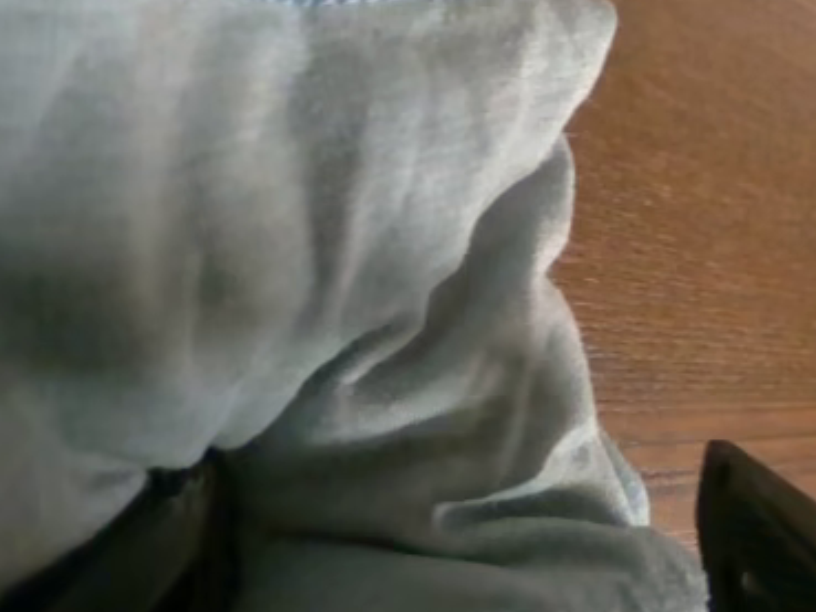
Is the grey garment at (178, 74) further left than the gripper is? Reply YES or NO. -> YES
